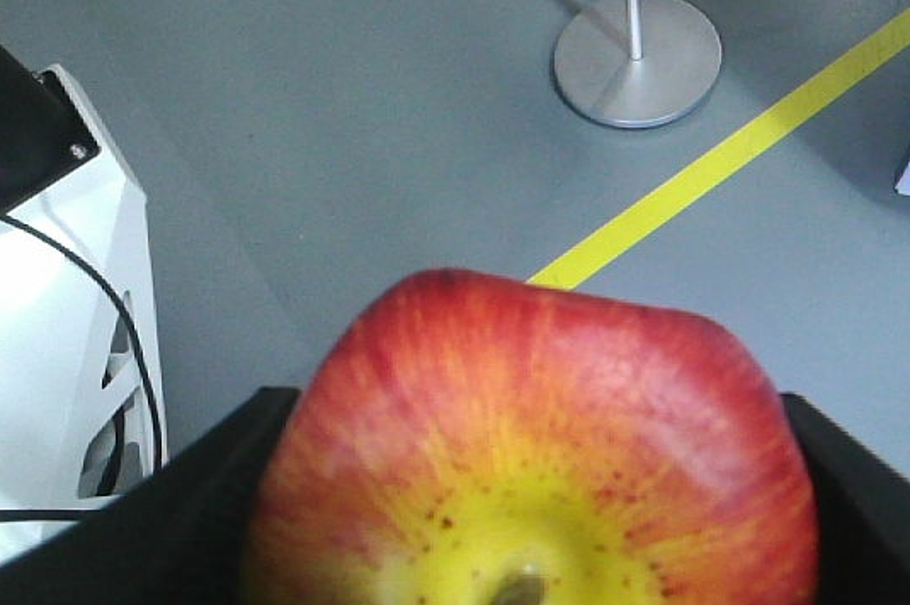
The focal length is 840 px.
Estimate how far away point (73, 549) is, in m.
0.074
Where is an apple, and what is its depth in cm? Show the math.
Location: (523, 480)
Edge pixels: (264, 473), (805, 473)
Apparent span = 805 - 264 = 541 px
True span ≈ 6.0 cm
Distance = focal length · true span / apparent span = 840 · 6.0 / 541 = 9.3 cm
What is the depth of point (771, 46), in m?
1.408
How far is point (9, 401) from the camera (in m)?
0.480
